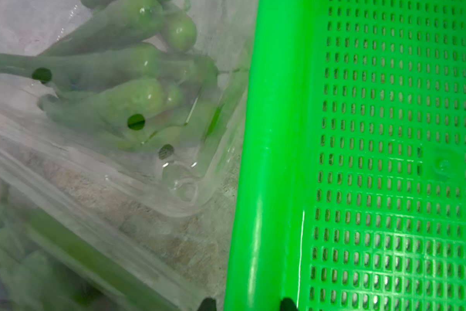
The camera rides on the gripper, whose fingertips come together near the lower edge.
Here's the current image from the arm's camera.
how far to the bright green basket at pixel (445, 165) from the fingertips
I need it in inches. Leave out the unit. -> 6.4
